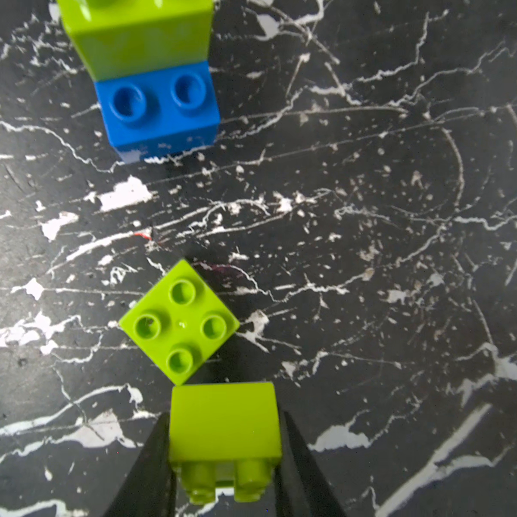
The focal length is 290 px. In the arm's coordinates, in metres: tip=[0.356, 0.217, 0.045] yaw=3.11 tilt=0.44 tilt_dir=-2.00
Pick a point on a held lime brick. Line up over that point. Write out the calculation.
Held lime brick: at (223, 405)
Going straight down, the gripper lands at: (230, 427)
Gap right in the picture ~ -0.004 m
Gap up in the picture ~ 0.014 m
Picture right, in the arm's axes = (cos(yaw), sin(yaw)) = (cos(3.11), sin(3.11)) = (-1.000, 0.032)
Picture up, in the arm's axes = (-sin(yaw), cos(yaw)) = (-0.032, -1.000)
Move = gap right * picture right + gap up * picture up = -0.004 * (-1.000, 0.032) + 0.014 * (-0.032, -1.000) = (0.004, -0.014) m
New position = tip + move = (0.356, 0.217) + (0.004, -0.014) = (0.360, 0.203) m
Length of the move = sqrt(0.004**2 + (-0.014)**2) = 0.015 m
Lined up before the move (within 0.02 m)? 0.015 < 0.02, so yes
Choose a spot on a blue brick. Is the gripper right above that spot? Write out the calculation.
Blue brick: at (160, 112)
Going straight down, the gripper lands at: (230, 427)
Gap right in the picture ~ -0.022 m
Gap up in the picture ~ 0.090 m
Picture right, in the arm's axes = (cos(yaw), sin(yaw)) = (cos(3.11), sin(3.11)) = (-1.000, 0.032)
Picture up, in the arm's axes = (-sin(yaw), cos(yaw)) = (-0.032, -1.000)
Move = gap right * picture right + gap up * picture up = -0.022 * (-1.000, 0.032) + 0.090 * (-0.032, -1.000) = (0.019, -0.091) m
New position = tip + move = (0.356, 0.217) + (0.019, -0.091) = (0.375, 0.126) m
Length of the move = sqrt(0.019**2 + (-0.091)**2) = 0.093 m
Lined up (within 0.02 m)? 0.093 >= 0.02, so no
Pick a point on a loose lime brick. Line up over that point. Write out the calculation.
Loose lime brick: at (179, 323)
Going straight down, the gripper lands at: (230, 427)
Gap right in the picture ~ -0.017 m
Gap up in the picture ~ 0.029 m
Picture right, in the arm's axes = (cos(yaw), sin(yaw)) = (cos(3.11), sin(3.11)) = (-1.000, 0.032)
Picture up, in the arm's axes = (-sin(yaw), cos(yaw)) = (-0.032, -1.000)
Move = gap right * picture right + gap up * picture up = -0.017 * (-1.000, 0.032) + 0.029 * (-0.032, -1.000) = (0.016, -0.030) m
New position = tip + move = (0.356, 0.217) + (0.016, -0.030) = (0.372, 0.187) m
Length of the move = sqrt(0.016**2 + (-0.030)**2) = 0.034 m
Lined up before the move (within 0.02 m)? 0.034 >= 0.02, so no
